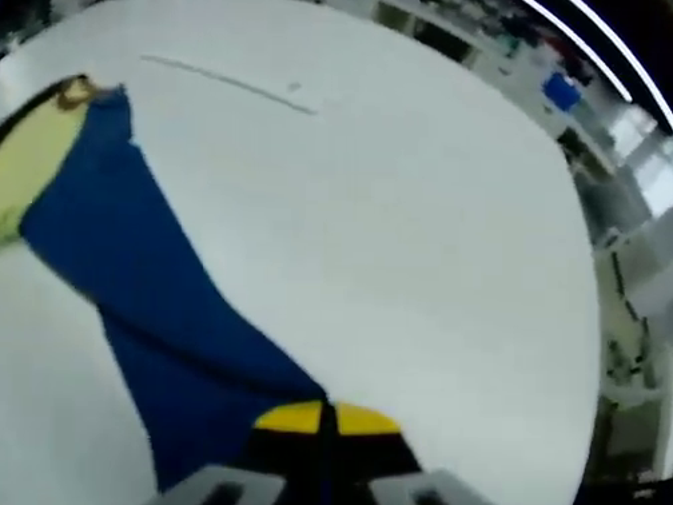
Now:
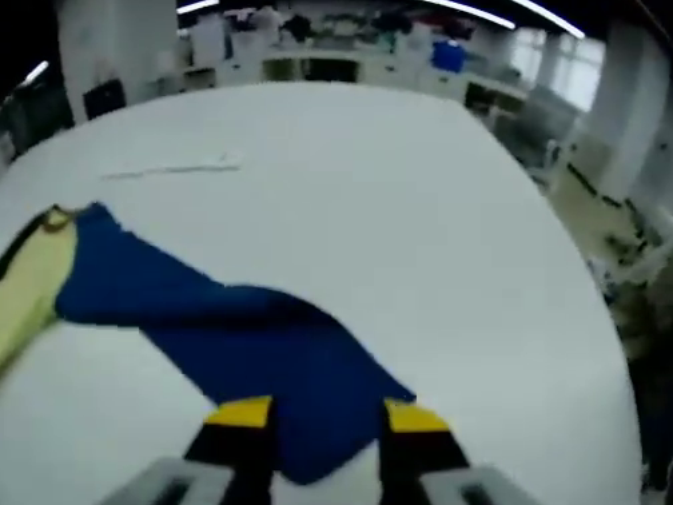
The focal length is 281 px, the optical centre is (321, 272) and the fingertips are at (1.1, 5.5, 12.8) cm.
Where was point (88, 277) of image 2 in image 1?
[69, 194]
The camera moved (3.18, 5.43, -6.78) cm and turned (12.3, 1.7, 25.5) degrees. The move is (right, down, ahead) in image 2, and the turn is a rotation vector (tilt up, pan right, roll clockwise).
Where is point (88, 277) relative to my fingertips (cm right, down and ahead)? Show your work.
Match in image 1: (69, 194)
Lens distortion: too large to triangulate
Depth by eye ≈ 20.9 cm
Right of the camera ≈ -23.3 cm
Down from the camera ≈ 0.5 cm
Offset = (right, down, depth) - fingertips = (-23.3, 0.5, 20.9) - (1.1, 5.5, 12.8) = (-24.4, -5.0, 8.1) cm
Would the fingertips close on that exact spot? no
